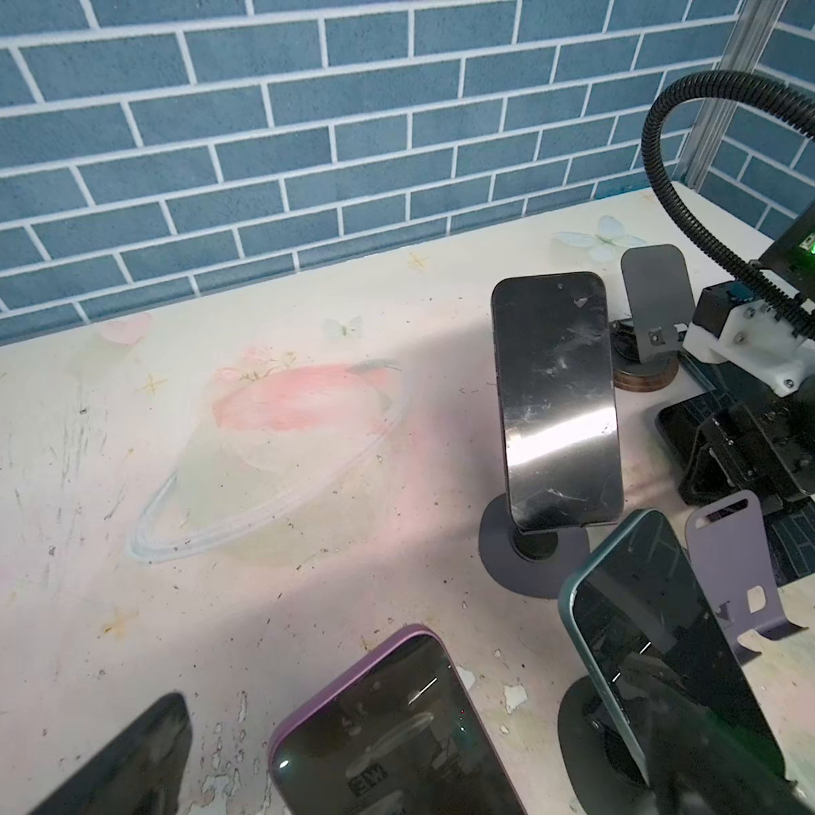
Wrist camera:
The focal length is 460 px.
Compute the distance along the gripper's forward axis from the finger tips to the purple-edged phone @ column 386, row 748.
Roughly 4.1 centimeters.

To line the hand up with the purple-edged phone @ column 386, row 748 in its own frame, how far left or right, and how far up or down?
0.8 centimeters to the left, then 7.8 centimeters down.

